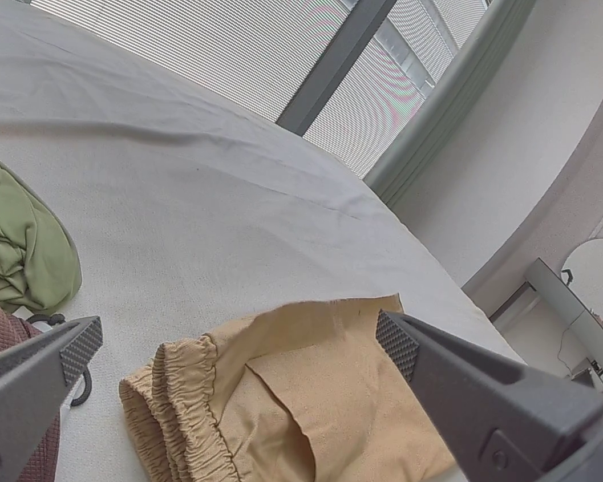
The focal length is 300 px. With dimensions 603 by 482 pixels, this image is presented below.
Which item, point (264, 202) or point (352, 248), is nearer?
point (264, 202)

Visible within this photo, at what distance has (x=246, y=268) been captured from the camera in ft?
1.212

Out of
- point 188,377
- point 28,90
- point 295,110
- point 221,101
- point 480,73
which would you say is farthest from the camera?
point 480,73

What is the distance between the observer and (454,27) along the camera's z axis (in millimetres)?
1506

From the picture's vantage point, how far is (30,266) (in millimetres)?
146

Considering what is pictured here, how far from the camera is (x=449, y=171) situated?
201.8cm

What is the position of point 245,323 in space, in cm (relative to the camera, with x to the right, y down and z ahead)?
(-3.6, 5.6, 19.9)

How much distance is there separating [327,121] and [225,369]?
5.078ft

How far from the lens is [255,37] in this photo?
108.0 cm

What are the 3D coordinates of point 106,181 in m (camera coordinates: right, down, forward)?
(-0.224, -0.062, 0.288)

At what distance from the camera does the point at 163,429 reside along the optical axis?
143 mm

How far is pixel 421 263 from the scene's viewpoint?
3.287 ft

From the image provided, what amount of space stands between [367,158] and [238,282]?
172.2 centimetres

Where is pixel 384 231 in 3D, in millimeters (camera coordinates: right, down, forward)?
(276, -27, 1005)

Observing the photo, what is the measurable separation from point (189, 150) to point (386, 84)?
1462 millimetres

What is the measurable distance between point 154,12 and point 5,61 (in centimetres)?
76.8

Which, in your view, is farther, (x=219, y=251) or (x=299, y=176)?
(x=299, y=176)

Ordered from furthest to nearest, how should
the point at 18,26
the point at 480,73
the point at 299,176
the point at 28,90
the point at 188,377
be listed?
the point at 480,73 → the point at 299,176 → the point at 18,26 → the point at 28,90 → the point at 188,377

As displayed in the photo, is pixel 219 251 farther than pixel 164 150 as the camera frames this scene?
No

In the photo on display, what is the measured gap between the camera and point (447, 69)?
1.648 meters

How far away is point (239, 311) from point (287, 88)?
1.359 m

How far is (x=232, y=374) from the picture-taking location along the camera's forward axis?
0.187 meters

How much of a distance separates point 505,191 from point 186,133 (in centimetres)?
203.4
